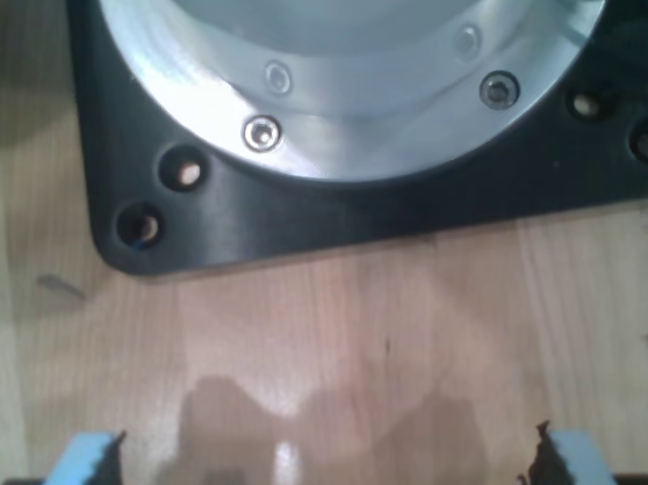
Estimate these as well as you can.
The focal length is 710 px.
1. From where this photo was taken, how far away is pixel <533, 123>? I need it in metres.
0.157 metres.
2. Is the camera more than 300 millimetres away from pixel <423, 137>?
Nope.
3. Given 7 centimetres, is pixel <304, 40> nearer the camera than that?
Nope.
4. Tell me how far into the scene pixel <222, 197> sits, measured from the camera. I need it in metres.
0.173 metres.
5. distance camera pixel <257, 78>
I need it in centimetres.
12.4 centimetres.
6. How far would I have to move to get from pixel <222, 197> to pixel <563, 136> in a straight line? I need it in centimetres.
8.0 centimetres.
